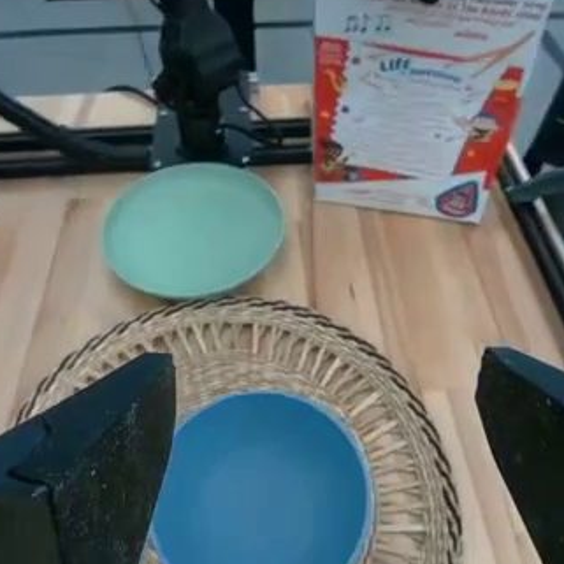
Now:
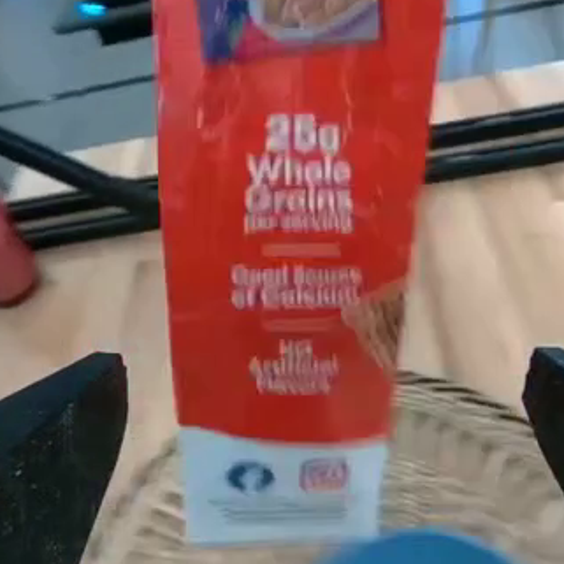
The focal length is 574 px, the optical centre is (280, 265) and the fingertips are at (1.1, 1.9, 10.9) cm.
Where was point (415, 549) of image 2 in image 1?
[263, 403]
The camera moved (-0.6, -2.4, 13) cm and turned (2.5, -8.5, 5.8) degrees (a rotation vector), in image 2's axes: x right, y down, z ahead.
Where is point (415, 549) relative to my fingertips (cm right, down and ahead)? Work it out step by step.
In image 1: (263, 403)
Lens distortion: small
With the camera's turn undone = (263, 403) rotated by (-2.5, 8.5, -5.8) degrees = (364, 428)
Parallax in y = 428 - 549 = -121 px
Pixels from centre = 428 - 265 = 163 px
Depth = (focal length × move down - pixels from centre × move ahead) / parallax = (574 × (-2.4) - 163 × 13) / (-121) = (-1377.6 - 2119) / (-121) = -3496.6 / (-121) = 28.9 cm
Right of the camera = (x - centre x) × depth / focal length = (415 - 280) × 28.9 / 574 = 6.8 cm
Down from the camera = (y - centre y) × depth / focal length = (549 - 265) × 28.9 / 574 = 14.3 cm
From the fingertips = (right, down, depth) - fingertips = (6.8, 14.3, 28.9) - (1.1, 1.9, 10.9) = (5.7, 12.4, 18.0) cm
Would closing now pinch that exact spot? no
